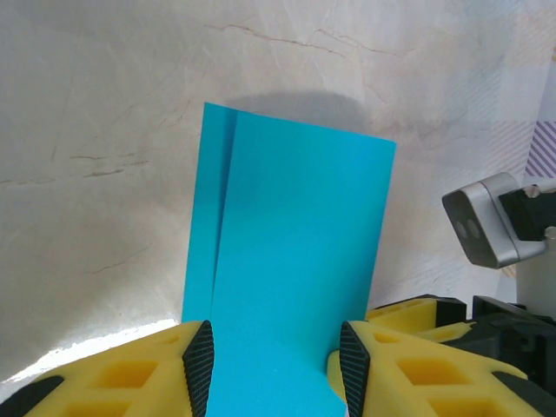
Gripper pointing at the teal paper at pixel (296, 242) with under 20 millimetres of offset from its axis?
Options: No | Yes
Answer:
Yes
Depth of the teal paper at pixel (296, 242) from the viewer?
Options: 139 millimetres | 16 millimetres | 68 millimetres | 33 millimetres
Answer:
139 millimetres
